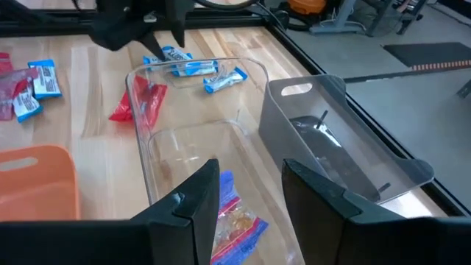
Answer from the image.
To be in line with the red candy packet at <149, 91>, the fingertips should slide 0.150 metres to the left.
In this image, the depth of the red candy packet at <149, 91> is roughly 0.393 metres.
